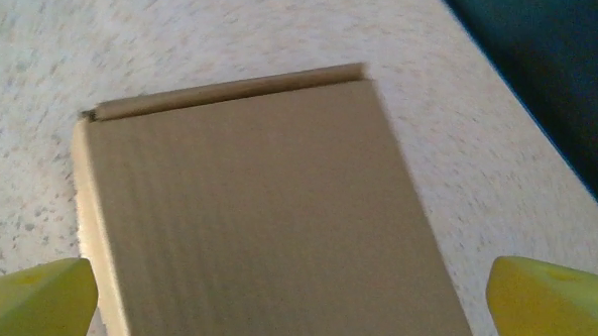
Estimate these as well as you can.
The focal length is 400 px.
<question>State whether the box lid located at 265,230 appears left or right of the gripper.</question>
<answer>left</answer>
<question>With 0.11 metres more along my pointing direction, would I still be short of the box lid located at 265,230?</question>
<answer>nope</answer>
